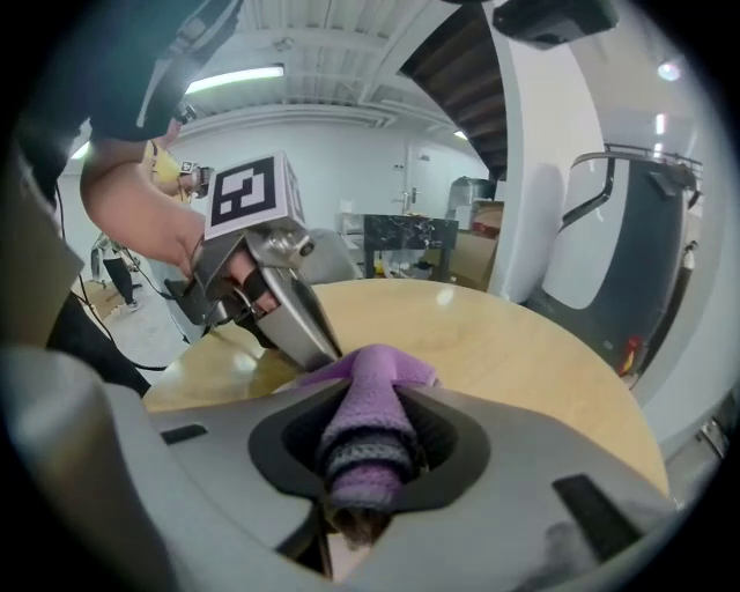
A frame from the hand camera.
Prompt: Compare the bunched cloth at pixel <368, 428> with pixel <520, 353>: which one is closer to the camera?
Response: The bunched cloth at pixel <368, 428>.

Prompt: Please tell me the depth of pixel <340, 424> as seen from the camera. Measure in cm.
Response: 5.8 centimetres.

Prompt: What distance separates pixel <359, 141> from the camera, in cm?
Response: 246.0 centimetres.

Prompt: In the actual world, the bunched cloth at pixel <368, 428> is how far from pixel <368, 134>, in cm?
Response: 369.6 centimetres.

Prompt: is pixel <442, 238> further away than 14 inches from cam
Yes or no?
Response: Yes.

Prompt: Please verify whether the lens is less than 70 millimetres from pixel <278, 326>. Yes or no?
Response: No.

